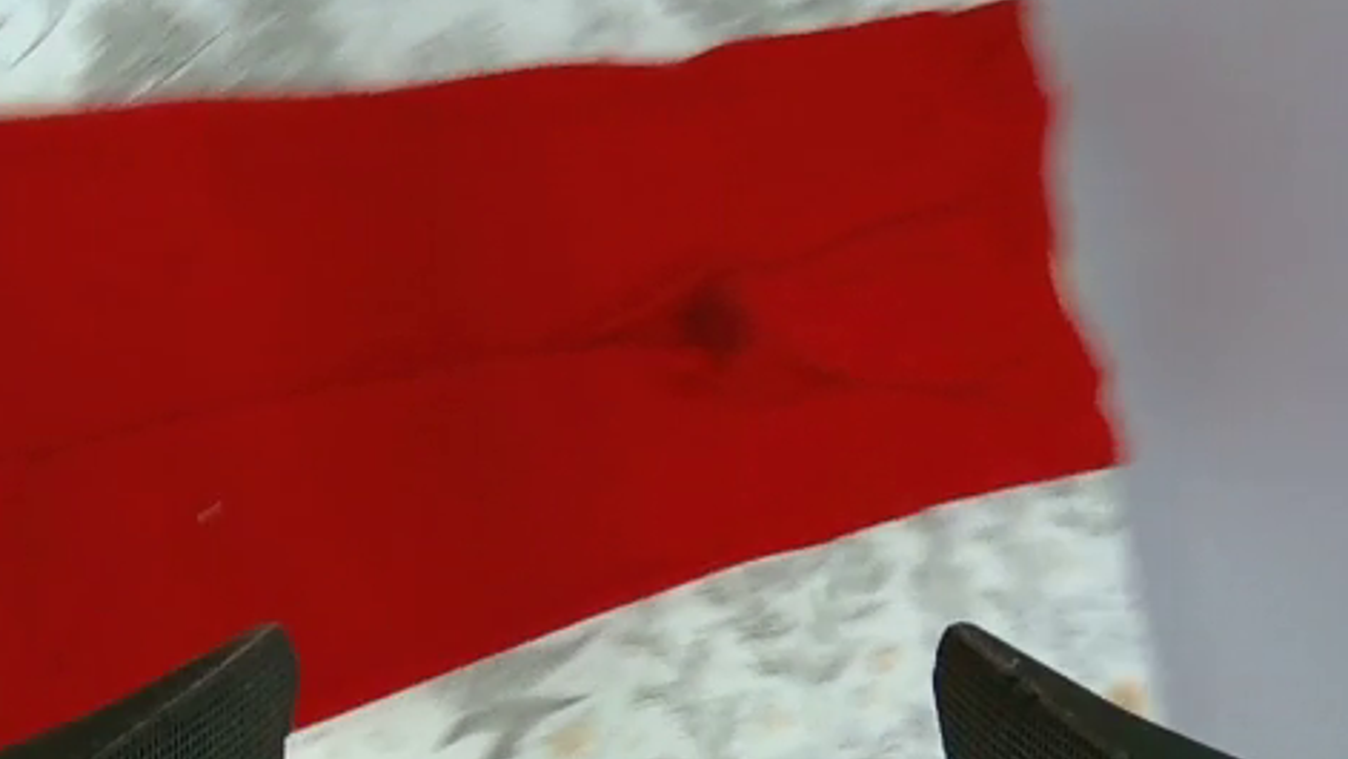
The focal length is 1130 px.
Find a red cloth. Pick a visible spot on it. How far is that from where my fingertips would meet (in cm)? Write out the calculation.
Where the fingertips would meet: pixel (611, 650), depth: about 14.9 cm
Red cloth: pixel (413, 376), depth: about 40.4 cm
Forward = object depth - fingertip depth = 40.4 - 14.9 = 25.5 cm
Right of the fingertips: about -7.3 cm
Down from the fingertips: about -6.5 cm
Straight-line distance = sqrt(forward^2 + right^2 + down^2) = sqrt(25.5^2 + (-7.3)^2 + (-6.5)^2) = 27.3 cm
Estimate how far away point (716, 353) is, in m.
0.460
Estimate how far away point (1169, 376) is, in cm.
57.7
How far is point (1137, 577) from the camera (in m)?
0.611
